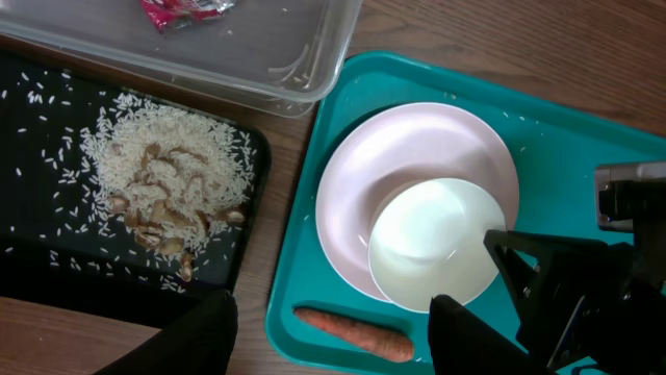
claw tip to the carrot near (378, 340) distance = 10.3 inches
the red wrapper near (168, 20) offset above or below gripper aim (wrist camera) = up: 2.9 inches
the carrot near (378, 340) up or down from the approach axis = down
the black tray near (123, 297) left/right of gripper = left
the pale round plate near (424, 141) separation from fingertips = 9.1 inches
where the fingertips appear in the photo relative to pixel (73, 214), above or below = below
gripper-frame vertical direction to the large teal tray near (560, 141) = down
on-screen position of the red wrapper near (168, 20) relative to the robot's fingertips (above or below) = above
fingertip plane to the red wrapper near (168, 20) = 6.8 inches
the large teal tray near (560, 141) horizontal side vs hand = right
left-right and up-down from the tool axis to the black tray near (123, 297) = left: 7.7 inches and down: 6.1 inches
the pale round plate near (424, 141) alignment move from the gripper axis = right: 3.1 inches and down: 0.9 inches
